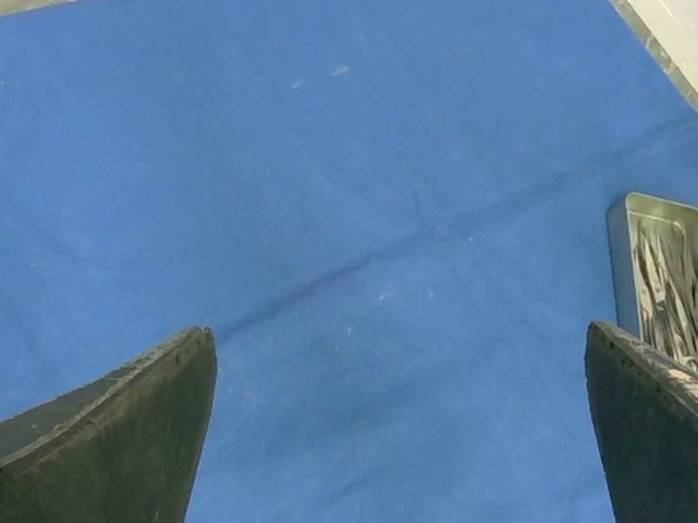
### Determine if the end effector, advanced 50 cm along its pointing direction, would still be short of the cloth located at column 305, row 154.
No

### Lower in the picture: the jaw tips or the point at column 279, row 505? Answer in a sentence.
The point at column 279, row 505 is lower in the picture.

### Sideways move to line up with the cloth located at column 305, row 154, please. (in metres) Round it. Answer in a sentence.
The side offset from the fingertips to the cloth located at column 305, row 154 works out to 0.08 m left.

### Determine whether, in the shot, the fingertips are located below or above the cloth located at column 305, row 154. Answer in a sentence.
In the shot, the fingertips are below the cloth located at column 305, row 154.

